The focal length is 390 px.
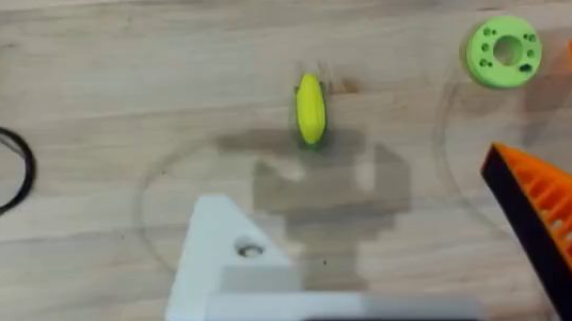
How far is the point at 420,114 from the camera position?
0.496 metres

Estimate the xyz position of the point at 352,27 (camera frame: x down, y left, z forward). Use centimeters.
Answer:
(-17.5, -8.8, 50.7)

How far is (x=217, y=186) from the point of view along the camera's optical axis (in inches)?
18.97

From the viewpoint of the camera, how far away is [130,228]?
47.5cm

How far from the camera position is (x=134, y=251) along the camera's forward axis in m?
0.472

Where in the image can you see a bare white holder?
(231, 253)

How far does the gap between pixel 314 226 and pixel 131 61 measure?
310 millimetres

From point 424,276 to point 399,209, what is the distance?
8.8cm

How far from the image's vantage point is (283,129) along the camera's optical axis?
0.492m

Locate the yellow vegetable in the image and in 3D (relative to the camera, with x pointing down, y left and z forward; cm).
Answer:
(310, 111), at (-5.8, -2.9, 46.0)

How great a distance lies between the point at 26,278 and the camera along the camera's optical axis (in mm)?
467

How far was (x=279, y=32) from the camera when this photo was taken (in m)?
0.506

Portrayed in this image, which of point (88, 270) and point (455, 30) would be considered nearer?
point (88, 270)

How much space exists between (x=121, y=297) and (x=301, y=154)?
27.3 cm

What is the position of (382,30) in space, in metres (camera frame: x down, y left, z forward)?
(-0.172, -0.128, 0.508)

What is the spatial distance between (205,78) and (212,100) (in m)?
0.031

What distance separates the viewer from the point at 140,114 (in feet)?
1.612
